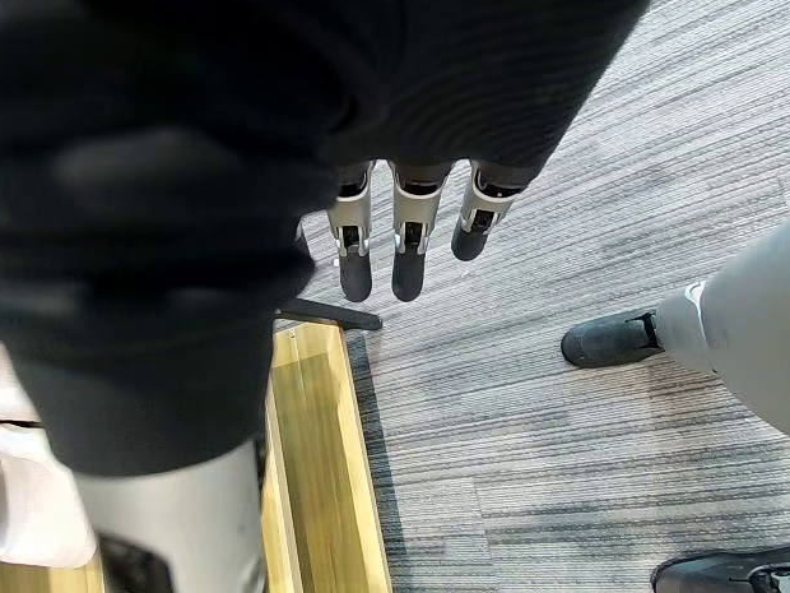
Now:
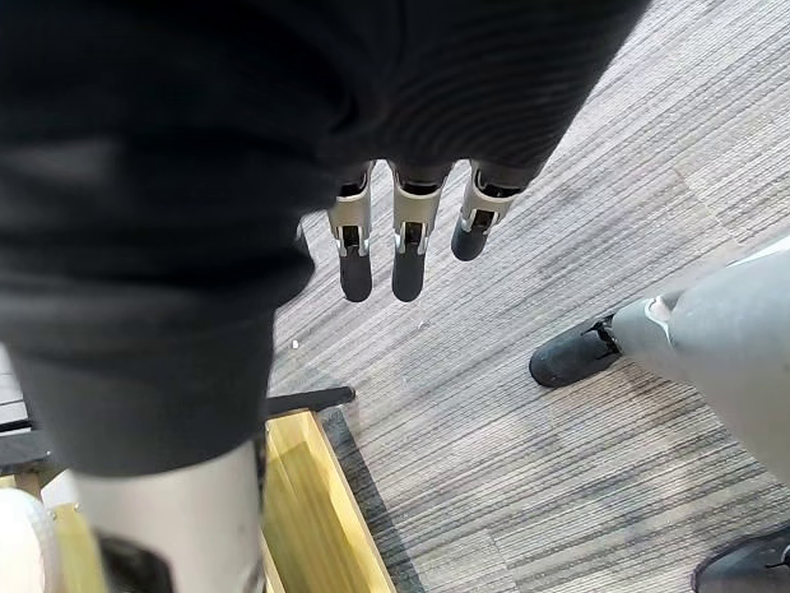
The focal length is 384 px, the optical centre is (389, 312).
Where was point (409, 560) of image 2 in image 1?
[392, 486]
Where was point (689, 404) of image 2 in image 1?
[708, 416]
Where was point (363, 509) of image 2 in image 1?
[364, 431]
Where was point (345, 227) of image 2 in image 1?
on the gripper
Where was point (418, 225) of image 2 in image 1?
on the gripper
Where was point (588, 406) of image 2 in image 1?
[607, 392]
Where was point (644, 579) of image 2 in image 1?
[607, 560]
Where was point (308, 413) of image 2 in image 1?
[336, 328]
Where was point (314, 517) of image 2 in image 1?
[318, 422]
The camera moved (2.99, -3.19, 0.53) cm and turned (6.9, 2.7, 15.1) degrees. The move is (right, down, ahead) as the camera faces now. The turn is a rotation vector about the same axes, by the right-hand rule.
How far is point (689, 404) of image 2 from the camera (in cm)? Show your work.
Match in image 1: (708, 416)
Lens distortion: small
Without the rotation = (708, 416) rotated by (-6.9, -2.7, -15.1) degrees = (708, 377)
Parallax in y = 377 - 404 = -27 px
Pixels from centre = 377 - 312 = 65 px
Depth = (focal length × move down - pixels from centre × move ahead) / parallax = (384 × (-3.19) - 65 × 0.53) / (-27) = (-1224.96 - 34.45) / (-27) = -1259.41 / (-27) = 46.6 cm
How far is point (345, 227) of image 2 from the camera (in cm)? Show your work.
Match in image 1: it moves with the camera, so can't triangulate
Depth ≈ 14.5 cm
